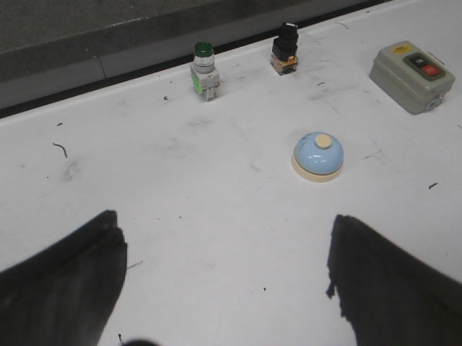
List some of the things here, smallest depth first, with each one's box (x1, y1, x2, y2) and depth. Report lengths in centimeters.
blue dome button: [292, 132, 344, 182], 41.3 cm
green push button: [194, 41, 214, 58], 44.9 cm
gray switch box: [370, 41, 455, 114], 47.9 cm

